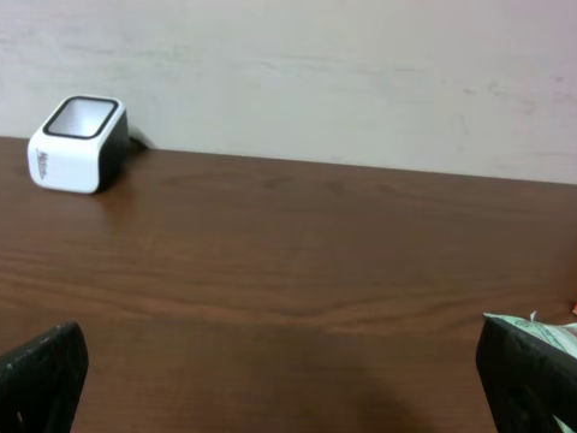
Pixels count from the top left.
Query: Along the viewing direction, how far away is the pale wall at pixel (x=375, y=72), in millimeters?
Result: 560 millimeters.
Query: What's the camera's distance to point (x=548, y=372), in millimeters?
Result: Somewhere near 74 millimeters.
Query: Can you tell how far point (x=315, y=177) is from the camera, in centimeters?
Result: About 57.7 centimeters.
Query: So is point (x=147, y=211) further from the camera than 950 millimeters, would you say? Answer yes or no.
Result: No
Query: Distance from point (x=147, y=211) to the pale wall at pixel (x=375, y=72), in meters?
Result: Approximately 0.368 meters.
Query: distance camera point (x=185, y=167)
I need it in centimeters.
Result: Looks like 56.3 centimeters.
